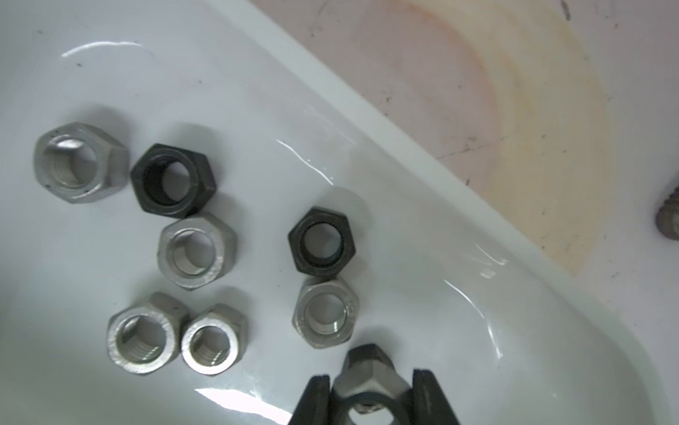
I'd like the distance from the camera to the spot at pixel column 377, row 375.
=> 8.8 cm
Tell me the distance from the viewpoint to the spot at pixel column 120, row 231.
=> 13.2 cm
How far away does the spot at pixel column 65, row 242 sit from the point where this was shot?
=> 13.2 cm
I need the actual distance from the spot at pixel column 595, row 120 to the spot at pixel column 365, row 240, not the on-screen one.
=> 11.7 cm
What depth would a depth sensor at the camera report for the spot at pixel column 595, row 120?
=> 13.8 cm
